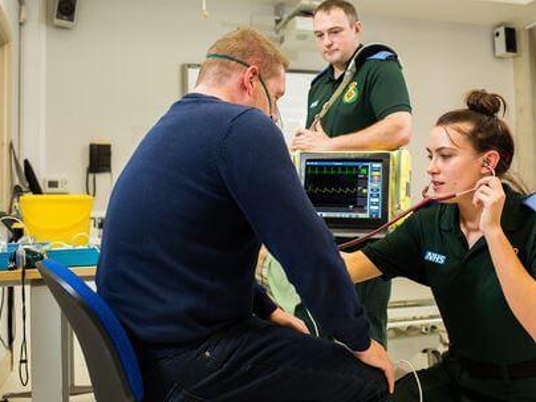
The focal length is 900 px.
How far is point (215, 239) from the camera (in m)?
2.10
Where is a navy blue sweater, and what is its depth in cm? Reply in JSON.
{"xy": [216, 230], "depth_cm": 209.9}
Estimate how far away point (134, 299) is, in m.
2.09
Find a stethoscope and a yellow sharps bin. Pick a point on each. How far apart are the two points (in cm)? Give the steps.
Stethoscope: at (411, 210), depth ≈ 268.1 cm
Yellow sharps bin: at (57, 216), depth ≈ 325.7 cm
Offset in the image plane ≈ 120.5 cm
Depth offset = 325.7 − 268.1 = 57.6 cm
Total distance = √(offset in the image plane² + depth offset²) = √(120.5² + 57.6²) = 133.6 cm
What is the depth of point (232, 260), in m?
2.12
